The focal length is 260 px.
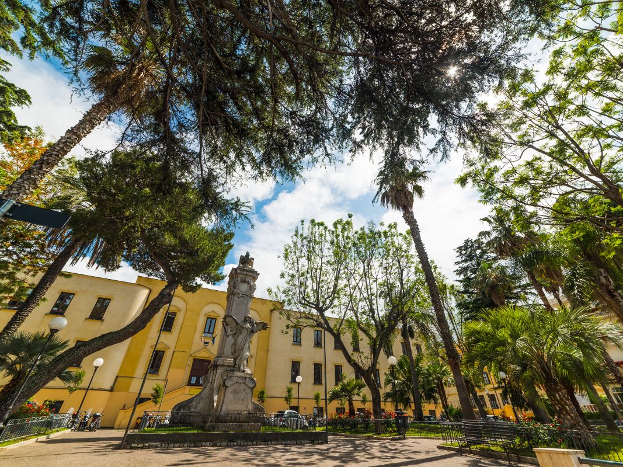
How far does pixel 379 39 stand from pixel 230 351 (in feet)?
40.2

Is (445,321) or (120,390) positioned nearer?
(445,321)

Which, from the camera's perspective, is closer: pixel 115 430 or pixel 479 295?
pixel 115 430

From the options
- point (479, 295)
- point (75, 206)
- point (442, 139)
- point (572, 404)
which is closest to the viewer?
point (442, 139)

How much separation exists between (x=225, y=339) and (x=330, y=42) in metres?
11.8

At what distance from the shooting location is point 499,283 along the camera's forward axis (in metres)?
17.2

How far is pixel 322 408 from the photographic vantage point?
81.4 feet

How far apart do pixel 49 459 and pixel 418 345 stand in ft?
106

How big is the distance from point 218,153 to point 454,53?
515cm

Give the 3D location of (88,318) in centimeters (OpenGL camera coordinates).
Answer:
(-1741, -665, -2102)

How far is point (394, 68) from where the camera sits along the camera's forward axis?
5155mm

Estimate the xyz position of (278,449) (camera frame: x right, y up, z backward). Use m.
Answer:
(-1.04, -6.94, -8.41)

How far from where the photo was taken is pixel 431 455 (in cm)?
869

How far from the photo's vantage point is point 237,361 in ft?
36.6

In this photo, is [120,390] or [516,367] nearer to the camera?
[516,367]

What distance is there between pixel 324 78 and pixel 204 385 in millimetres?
12276

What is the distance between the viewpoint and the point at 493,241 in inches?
710

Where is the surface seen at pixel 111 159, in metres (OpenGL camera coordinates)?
(-4.73, 1.76, -6.35)

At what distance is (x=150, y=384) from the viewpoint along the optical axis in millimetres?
20869

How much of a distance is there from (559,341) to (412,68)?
8596 mm

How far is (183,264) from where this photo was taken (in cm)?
1450

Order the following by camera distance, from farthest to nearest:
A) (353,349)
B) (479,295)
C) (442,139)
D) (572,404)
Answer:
(353,349) → (479,295) → (572,404) → (442,139)

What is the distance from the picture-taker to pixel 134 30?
3725 mm
